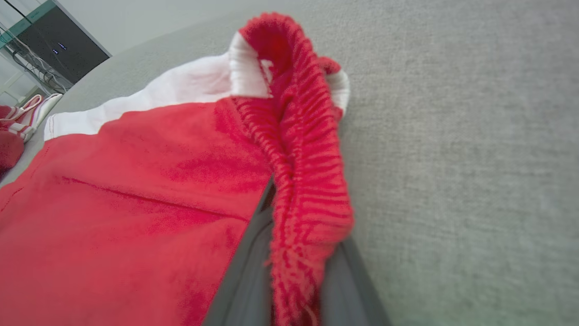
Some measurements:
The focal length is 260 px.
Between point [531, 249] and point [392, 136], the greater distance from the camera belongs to point [392, 136].
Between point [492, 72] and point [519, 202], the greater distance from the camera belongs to point [492, 72].
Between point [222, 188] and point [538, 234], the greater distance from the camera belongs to point [222, 188].
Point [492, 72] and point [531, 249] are 0.072 meters apart.
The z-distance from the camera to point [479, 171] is 0.078 meters.
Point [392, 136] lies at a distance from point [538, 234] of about 0.053 meters.
